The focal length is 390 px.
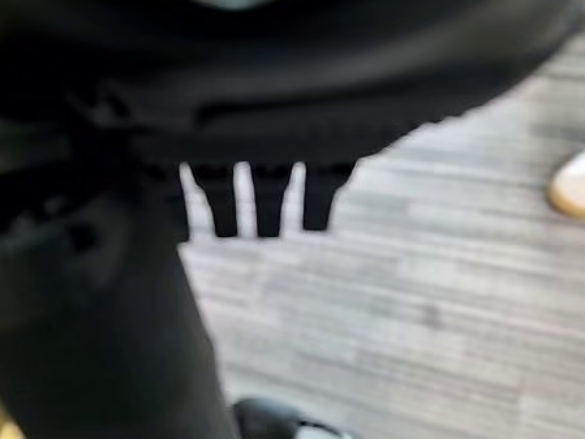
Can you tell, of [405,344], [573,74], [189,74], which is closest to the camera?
[189,74]

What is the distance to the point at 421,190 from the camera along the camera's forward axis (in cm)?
66.9

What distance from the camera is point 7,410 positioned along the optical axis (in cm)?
6.0

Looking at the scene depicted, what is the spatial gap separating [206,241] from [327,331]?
0.261 m

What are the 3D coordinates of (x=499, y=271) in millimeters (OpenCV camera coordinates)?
(302, 77, 597)

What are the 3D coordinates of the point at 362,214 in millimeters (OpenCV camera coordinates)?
(116, -8, 667)

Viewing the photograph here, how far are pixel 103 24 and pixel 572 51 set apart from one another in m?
0.902

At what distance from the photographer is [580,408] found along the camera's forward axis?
51.0 cm

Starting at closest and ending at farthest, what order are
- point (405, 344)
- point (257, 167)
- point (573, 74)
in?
point (257, 167) < point (405, 344) < point (573, 74)

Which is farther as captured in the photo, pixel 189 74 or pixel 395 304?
pixel 395 304

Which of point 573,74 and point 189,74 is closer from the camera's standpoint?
point 189,74

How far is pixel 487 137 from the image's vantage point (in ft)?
2.272

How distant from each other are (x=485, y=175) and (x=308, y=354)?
0.406 m

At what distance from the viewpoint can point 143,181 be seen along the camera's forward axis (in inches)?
2.44

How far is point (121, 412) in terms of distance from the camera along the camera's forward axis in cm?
6.2

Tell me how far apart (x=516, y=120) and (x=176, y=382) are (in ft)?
2.517

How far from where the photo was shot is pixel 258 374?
0.581 m

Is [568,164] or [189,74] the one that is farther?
[568,164]

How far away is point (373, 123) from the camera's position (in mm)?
62

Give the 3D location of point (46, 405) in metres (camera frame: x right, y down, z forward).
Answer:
(-0.039, 0.029, 0.058)

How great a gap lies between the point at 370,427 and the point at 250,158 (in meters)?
0.562

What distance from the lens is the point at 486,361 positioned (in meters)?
0.548
